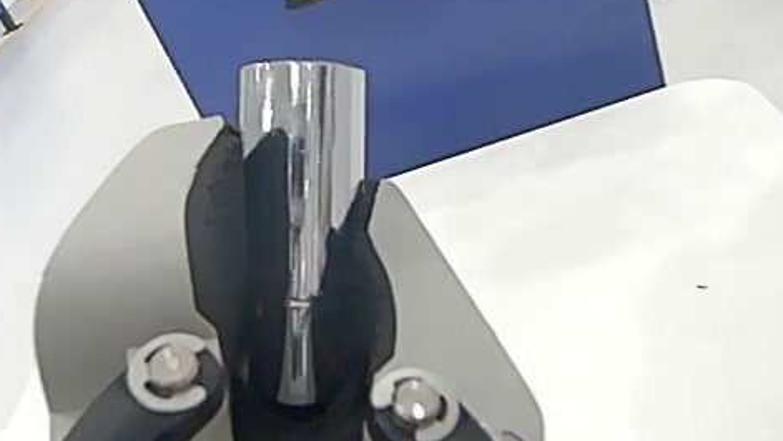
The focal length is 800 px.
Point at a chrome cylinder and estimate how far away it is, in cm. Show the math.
Position in the image: (301, 113)
Endpoints: (302, 62), (302, 405)
Apparent size = 405 - 62 = 343 px
Actual size ≈ 5.0 cm
Distance from the camera = focal length · actual size / apparent size = 800 · 5.0 / 343 = 11.7 cm
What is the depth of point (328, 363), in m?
0.114
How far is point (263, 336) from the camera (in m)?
0.115
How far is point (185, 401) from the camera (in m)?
0.084
